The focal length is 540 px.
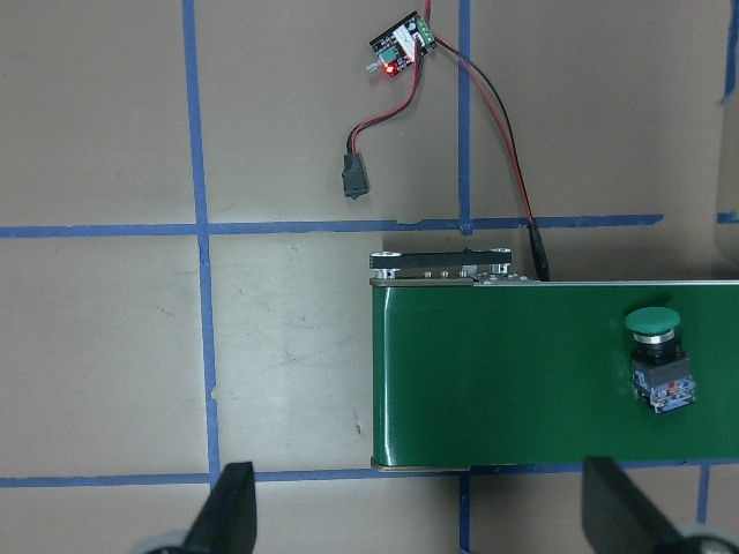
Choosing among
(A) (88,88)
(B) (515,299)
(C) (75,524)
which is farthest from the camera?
(C) (75,524)

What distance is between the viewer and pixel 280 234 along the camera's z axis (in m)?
0.488

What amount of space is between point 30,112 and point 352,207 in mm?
293

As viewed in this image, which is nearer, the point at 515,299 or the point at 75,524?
the point at 515,299

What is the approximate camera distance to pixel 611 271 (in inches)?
19.80

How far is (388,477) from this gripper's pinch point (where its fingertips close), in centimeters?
38.5

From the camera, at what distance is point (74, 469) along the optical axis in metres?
0.510

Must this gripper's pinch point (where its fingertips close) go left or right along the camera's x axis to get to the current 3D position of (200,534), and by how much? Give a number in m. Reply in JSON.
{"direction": "left", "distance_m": 0.048}

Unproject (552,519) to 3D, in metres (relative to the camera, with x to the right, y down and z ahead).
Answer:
(0.179, 0.240, 0.532)

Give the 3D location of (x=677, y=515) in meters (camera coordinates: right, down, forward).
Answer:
(0.306, 0.238, 0.536)

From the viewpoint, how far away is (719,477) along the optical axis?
1.747ft

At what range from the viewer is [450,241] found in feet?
1.618

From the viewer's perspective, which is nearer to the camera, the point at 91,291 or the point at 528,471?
the point at 91,291

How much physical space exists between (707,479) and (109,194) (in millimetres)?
635

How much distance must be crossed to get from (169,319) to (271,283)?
3.96 inches

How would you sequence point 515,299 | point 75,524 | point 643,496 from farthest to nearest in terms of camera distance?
point 75,524, point 515,299, point 643,496

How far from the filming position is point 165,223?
0.483 metres

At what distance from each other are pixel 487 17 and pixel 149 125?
31.2 cm

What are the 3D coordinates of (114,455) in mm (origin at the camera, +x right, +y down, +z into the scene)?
(-246, 168, 510)

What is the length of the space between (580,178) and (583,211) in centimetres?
3.1

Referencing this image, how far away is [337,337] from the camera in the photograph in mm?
502

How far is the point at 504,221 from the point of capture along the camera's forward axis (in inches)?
19.42

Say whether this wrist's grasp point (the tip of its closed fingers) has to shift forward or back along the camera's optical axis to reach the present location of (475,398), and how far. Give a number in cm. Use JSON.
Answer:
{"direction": "forward", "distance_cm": 27.3}

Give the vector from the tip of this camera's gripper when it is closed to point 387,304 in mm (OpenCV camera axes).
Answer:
(-1, -38, 263)

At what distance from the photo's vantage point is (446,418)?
43.5cm

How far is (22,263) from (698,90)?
0.632 metres

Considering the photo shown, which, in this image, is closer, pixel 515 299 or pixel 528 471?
pixel 515 299
